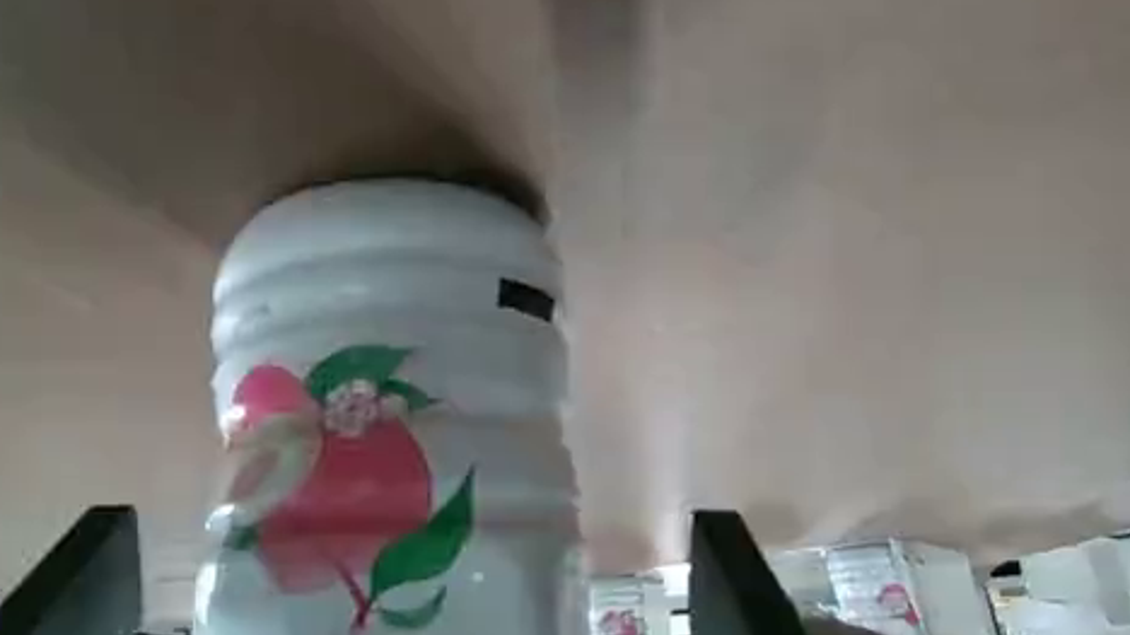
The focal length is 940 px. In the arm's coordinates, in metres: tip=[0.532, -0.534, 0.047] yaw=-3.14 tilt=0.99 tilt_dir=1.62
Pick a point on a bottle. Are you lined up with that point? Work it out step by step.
Bottle: pixel (392, 474)
Where the gripper would land if lowered straight down: (409, 230)
Offset right in the picture ≈ -0.002 m
Offset up in the picture ≈ 0.026 m (as if seen from straight overhead; perspective puts the point's pixel below the landing spot)
Picture right, in the arm's axes = (cos(yaw), sin(yaw)) = (cos(-3.14), sin(-3.14)) = (-1.000, -0.002)
Picture up, in the arm's axes = (-sin(yaw), cos(yaw)) = (0.002, -1.000)
Move = offset right × picture right + offset up × picture up = -0.002 × (-1.000, -0.002) + 0.026 × (0.002, -1.000) = (0.002, -0.026) m
Goal = tip + move = (0.532, -0.534) + (0.002, -0.026) = (0.534, -0.560) m
Distance to move = √(0.002² + (-0.026)²) = 0.026 m
Lined up (within 0.02 m)? 0.026 ≥ 0.02, so no
